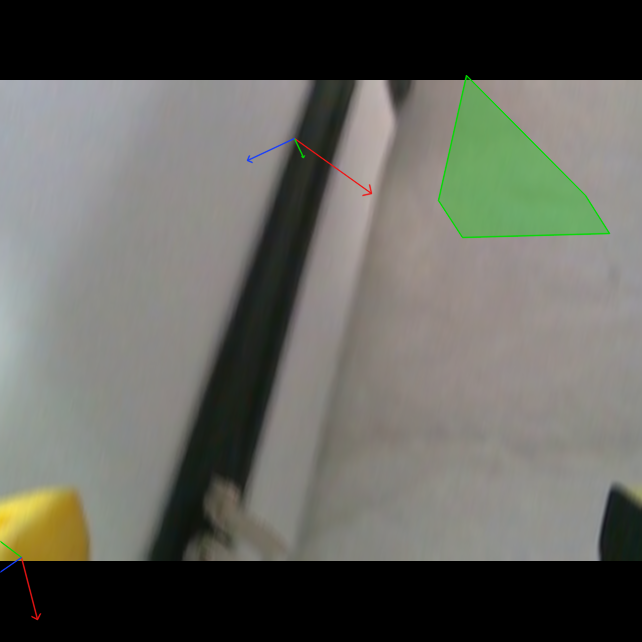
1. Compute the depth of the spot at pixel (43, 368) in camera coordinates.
154 mm
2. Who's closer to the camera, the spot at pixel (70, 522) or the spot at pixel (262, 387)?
The spot at pixel (70, 522)
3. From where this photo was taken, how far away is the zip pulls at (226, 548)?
206 mm
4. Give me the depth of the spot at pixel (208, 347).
209 mm
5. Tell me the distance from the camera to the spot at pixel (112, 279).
172 mm
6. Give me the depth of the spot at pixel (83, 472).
164 mm
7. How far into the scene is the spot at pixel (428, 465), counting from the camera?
301 mm
